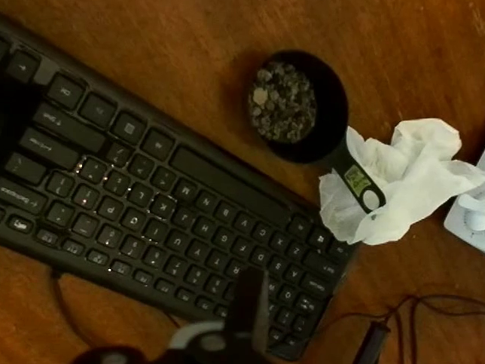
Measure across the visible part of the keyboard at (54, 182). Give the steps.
True span ≈ 13.5 cm
Endpoints: (24, 254), (100, 76)
Apparent span = √((100 − 24)² + (254 − 76)²) = 194 px
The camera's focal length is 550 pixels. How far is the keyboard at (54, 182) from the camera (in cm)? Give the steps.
Distance from the camera = focal length × true span ÷ apparent span = 550 × 13.5 ÷ 194 = 38.3 cm
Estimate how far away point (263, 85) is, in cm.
43.5
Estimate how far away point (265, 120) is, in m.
0.447
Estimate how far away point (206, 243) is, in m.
0.445
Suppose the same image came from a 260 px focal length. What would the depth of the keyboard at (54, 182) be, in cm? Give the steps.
Distance from the camera = focal length × true span ÷ apparent span = 260 × 13.5 ÷ 194 = 18.1 cm
